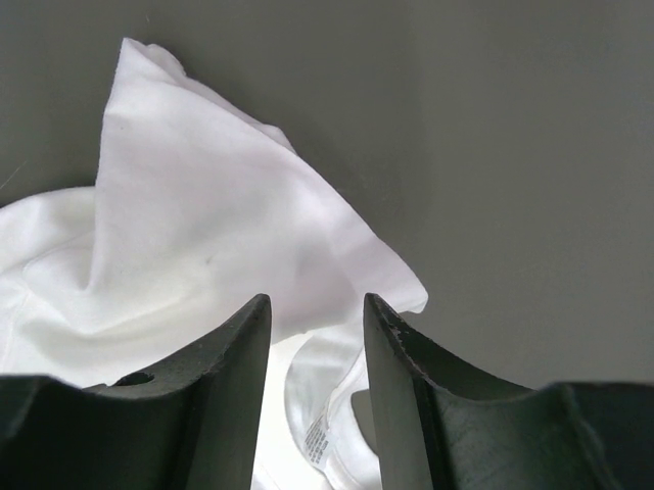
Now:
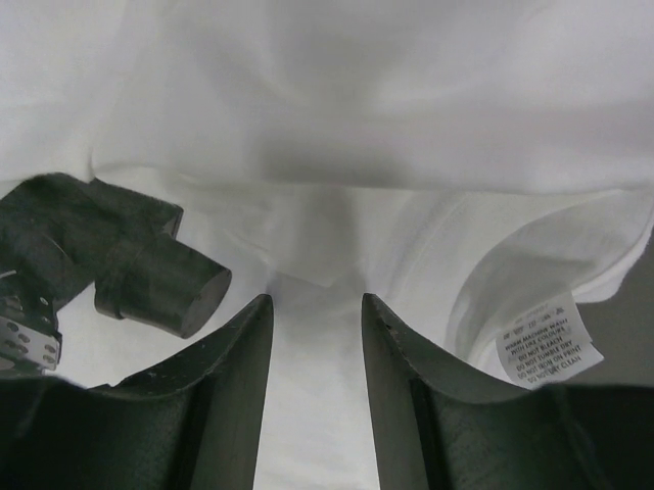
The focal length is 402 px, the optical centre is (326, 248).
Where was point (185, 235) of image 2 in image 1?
hidden
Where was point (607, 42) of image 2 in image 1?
[261, 256]
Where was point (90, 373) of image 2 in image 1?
out of view
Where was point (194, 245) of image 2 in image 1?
hidden
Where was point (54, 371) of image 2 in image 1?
out of view
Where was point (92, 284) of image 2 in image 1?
hidden
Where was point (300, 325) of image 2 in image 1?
hidden
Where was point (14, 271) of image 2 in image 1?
out of view
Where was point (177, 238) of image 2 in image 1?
hidden
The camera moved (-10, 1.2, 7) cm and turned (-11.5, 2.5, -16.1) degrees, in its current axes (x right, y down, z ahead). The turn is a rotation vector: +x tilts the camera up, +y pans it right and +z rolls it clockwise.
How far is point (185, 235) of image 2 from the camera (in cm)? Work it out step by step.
In image 1: hidden, so can't triangulate
Depth ≈ 13.6 cm
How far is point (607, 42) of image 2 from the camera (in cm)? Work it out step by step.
In image 1: (261, 256)
Lens distortion: small
Corrected for the turn = (261, 256) rotated by (11.5, -2.5, 16.1) degrees = (253, 154)
Shift in x = 253 - 607 = -354 px
Pixels from centre = 253 - 326 = -73 px
Depth = (focal length × move right - pixels from centre × move ahead) / shift = (402 × (-10) - (-73) × 7) / (-354) = (-4020 - (-511)) / (-354) = -3509 / (-354) = 9.9 cm
